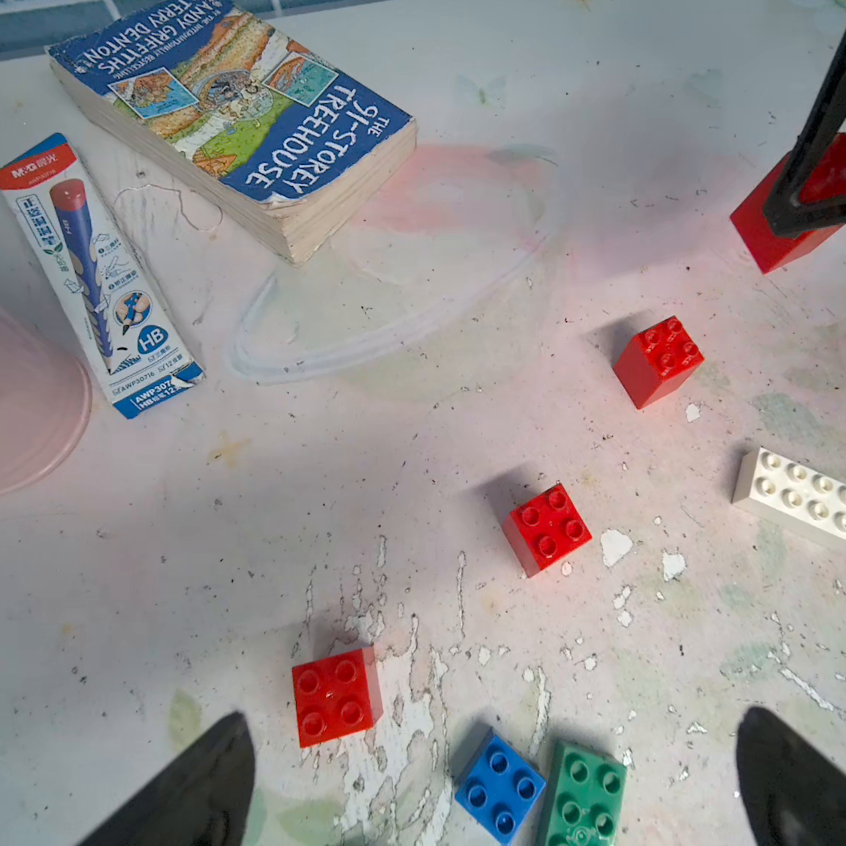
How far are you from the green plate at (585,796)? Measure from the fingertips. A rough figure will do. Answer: About 18 cm straight-line.
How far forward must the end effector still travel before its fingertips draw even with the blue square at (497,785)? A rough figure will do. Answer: Roughly 7 cm.
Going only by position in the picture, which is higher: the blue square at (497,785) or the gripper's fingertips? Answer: In the picture, the gripper's fingertips appear higher than the blue square at (497,785).
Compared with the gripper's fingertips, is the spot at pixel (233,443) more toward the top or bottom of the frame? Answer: The spot at pixel (233,443) is nearer the top of the frame than the gripper's fingertips.
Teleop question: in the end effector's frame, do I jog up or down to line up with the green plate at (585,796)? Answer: In the gripper's frame, the vertical direction toward the green plate at (585,796) is down.
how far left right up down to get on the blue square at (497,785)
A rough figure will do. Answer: It needs 0 cm to the right and 15 cm down.
